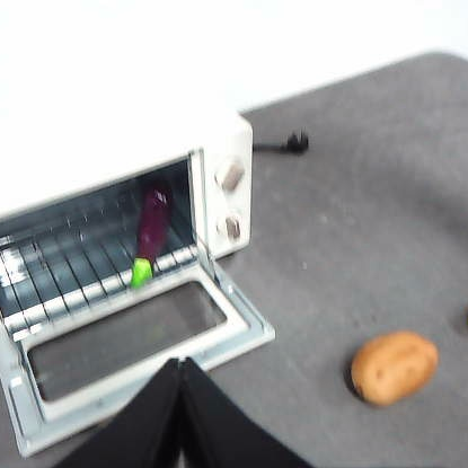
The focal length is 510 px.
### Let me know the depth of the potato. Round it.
52 cm

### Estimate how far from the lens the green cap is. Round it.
57 cm

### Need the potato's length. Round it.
9 cm

